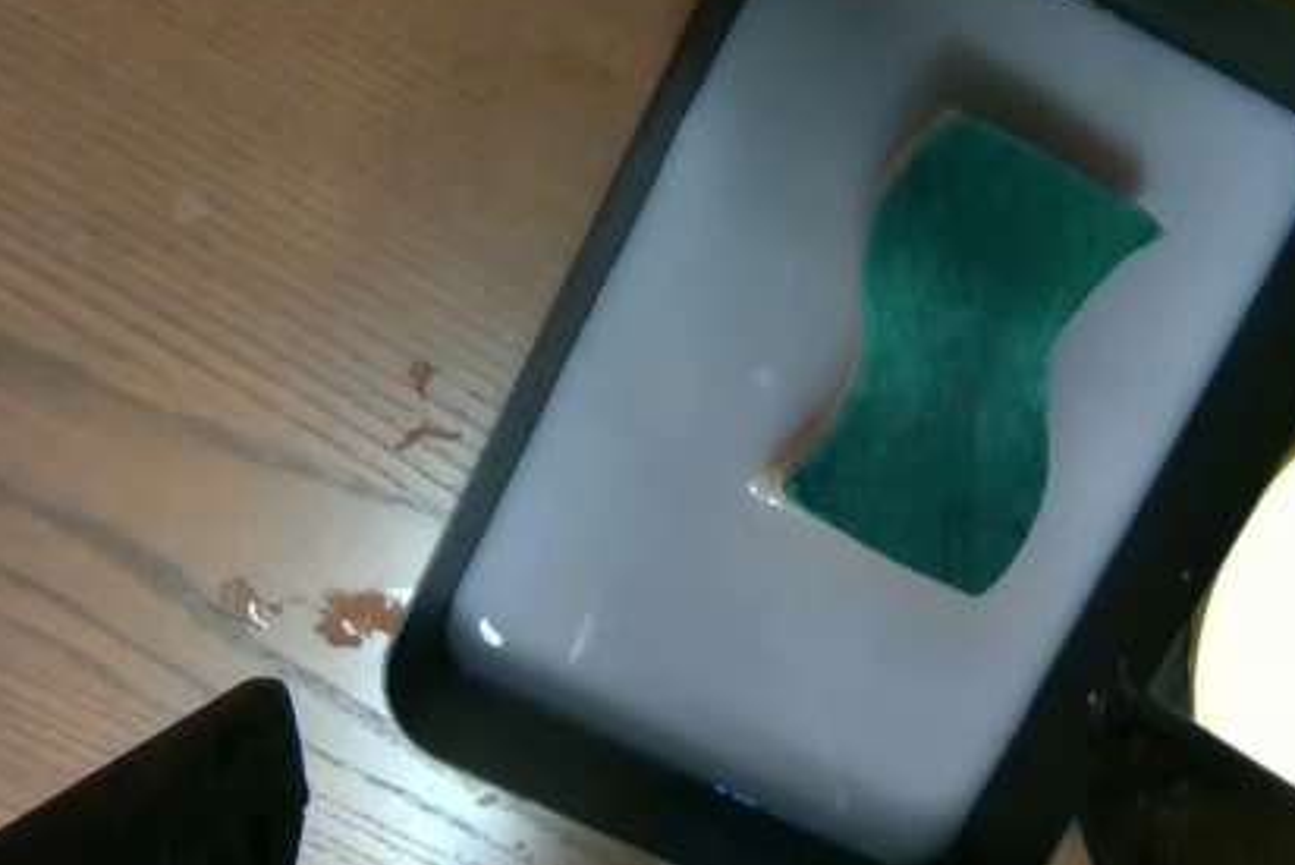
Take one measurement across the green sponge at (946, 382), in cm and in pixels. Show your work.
Physical size ≈ 11.2 cm
Edge pixels: (874, 549), (1045, 154)
Size in the image = √((1045 - 874)² + (549 - 154)²) = 430 px
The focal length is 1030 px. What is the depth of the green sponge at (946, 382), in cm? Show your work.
Distance = focal length × physical size / size in the image = 1030 × 11.2 / 430 = 26.8 cm
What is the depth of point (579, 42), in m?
0.29
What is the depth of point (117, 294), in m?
0.29
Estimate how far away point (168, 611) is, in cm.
30.6
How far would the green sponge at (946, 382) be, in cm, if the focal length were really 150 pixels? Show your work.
Distance = focal length × physical size / size in the image = 150 × 11.2 / 430 = 3.9 cm
